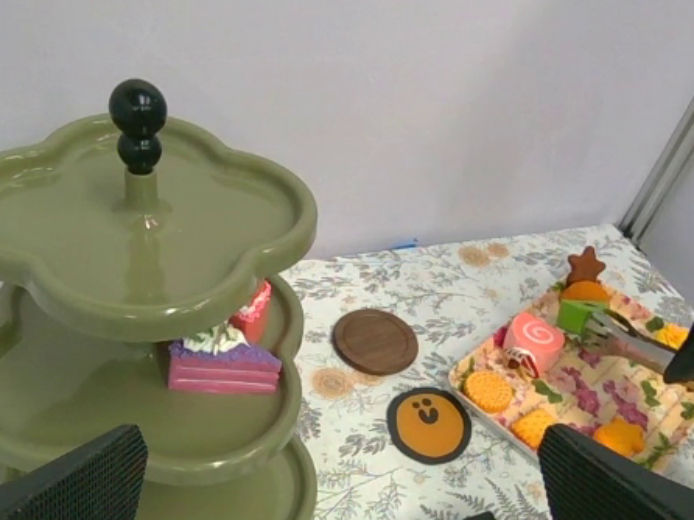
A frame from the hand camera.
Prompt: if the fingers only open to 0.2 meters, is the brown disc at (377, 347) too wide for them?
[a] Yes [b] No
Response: [b]

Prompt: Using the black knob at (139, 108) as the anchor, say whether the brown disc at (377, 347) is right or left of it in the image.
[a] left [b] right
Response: [b]

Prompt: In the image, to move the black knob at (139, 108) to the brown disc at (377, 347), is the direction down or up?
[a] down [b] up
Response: [a]

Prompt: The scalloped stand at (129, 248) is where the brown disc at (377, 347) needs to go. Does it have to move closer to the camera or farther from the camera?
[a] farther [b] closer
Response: [b]

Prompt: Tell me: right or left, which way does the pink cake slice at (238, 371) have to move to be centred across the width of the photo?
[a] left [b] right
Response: [b]

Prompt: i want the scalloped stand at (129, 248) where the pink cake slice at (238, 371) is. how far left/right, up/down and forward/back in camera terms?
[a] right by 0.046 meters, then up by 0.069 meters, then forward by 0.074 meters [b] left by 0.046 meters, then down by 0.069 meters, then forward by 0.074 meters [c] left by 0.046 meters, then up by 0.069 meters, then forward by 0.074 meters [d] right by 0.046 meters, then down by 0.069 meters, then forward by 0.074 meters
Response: [d]

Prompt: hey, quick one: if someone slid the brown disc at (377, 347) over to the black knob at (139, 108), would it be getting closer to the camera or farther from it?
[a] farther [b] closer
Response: [b]

